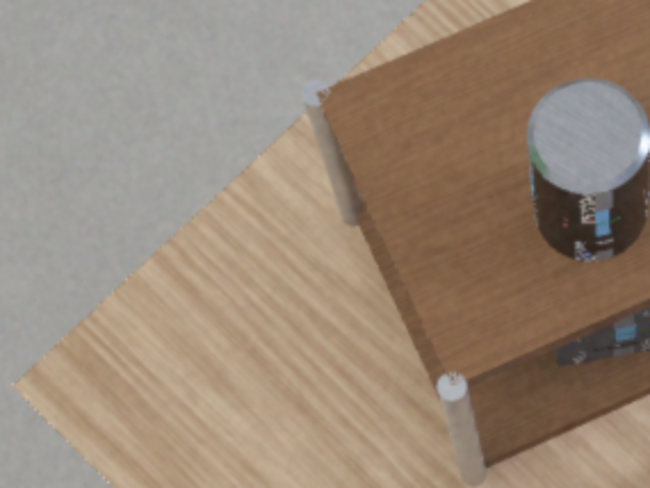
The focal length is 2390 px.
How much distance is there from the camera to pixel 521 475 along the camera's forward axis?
5.106 ft

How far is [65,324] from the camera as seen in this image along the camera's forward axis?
102.72 inches

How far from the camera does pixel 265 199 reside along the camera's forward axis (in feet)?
5.381

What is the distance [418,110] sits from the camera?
1.418 m
